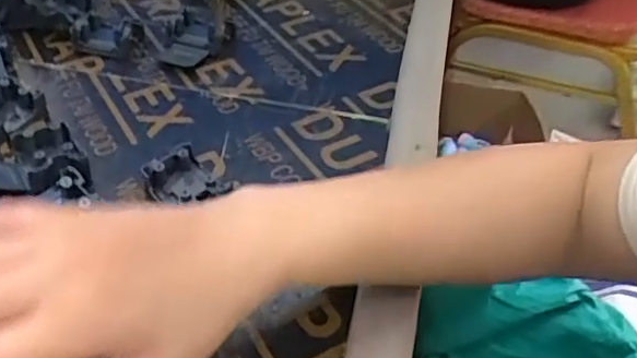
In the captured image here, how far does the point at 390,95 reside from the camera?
0.498 meters

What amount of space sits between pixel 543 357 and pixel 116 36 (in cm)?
61.7

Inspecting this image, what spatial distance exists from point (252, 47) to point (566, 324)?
48.0 cm

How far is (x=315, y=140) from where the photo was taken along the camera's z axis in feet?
1.513

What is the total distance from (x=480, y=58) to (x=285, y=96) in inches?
33.27

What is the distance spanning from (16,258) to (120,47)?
1.048 ft

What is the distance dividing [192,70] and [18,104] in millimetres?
138

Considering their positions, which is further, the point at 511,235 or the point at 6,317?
the point at 511,235

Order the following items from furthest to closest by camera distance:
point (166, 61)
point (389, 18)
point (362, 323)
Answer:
point (389, 18)
point (166, 61)
point (362, 323)

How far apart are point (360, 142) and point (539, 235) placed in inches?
5.83

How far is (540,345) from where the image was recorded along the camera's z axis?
31.27 inches

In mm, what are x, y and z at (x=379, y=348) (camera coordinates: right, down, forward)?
(30, 85, 327)

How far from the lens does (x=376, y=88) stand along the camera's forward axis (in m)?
0.505

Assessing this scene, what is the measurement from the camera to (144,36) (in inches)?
21.82

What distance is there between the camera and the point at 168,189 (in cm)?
41.1

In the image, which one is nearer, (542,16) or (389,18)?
(389,18)

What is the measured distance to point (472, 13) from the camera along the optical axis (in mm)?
1242

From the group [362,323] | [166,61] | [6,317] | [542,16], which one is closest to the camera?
[6,317]

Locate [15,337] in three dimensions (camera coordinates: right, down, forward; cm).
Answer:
(-10.7, 5.6, 21.8)

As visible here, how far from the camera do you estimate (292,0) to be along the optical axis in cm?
60.8

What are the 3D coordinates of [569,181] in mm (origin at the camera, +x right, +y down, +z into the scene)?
(135, 1, 359)

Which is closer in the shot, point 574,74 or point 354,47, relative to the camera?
point 354,47

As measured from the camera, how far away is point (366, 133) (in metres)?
0.470
